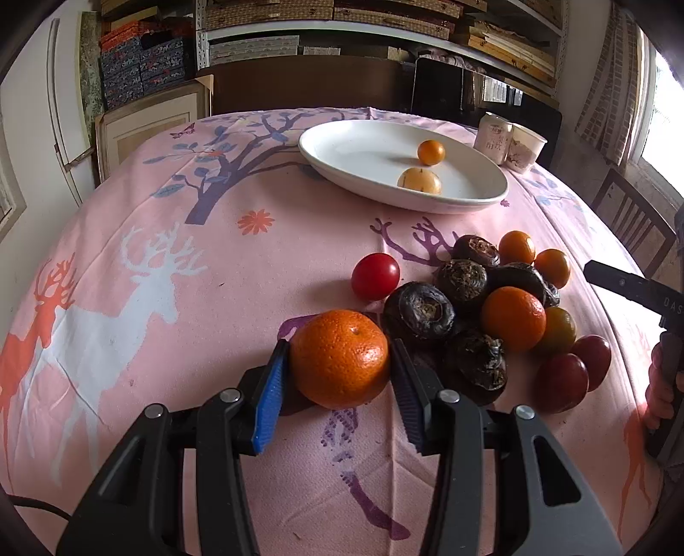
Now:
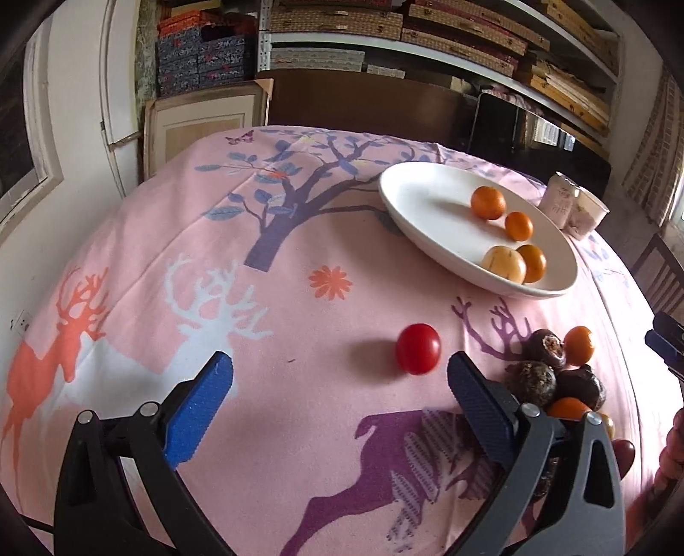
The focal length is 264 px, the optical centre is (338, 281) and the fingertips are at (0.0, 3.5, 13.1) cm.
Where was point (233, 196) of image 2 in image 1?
[176, 177]
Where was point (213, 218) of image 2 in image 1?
[159, 196]
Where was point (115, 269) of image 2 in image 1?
[80, 252]
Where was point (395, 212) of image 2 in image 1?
[313, 160]
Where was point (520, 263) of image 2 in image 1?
[433, 178]
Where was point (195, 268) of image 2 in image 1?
[145, 234]
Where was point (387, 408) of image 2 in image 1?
[308, 311]
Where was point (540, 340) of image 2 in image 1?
[466, 243]
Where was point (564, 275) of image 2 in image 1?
[491, 189]
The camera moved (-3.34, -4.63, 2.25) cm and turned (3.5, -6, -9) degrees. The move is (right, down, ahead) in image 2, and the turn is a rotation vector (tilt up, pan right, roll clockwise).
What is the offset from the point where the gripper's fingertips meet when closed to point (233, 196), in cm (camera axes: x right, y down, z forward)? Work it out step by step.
In image 1: (176, 177)
Lens distortion: too large to triangulate
Depth ≈ 27.2 cm
Right of the camera ≈ -11.9 cm
Down from the camera ≈ -9.6 cm
From the fingertips = (right, down, depth) − fingertips = (-11.9, -9.6, 27.2) − (0.0, 3.5, 13.1) = (-11.9, -13.1, 14.1) cm
Between the fingers? no
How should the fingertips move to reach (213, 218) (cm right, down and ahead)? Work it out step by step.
In image 1: (159, 196)
Lens distortion: too large to triangulate
Depth ≈ 23.9 cm
Right of the camera ≈ -12.7 cm
Down from the camera ≈ -6.3 cm
From the fingertips = (right, down, depth) − fingertips = (-12.7, -6.3, 23.9) − (0.0, 3.5, 13.1) = (-12.7, -9.8, 10.8) cm
Between the fingers? no
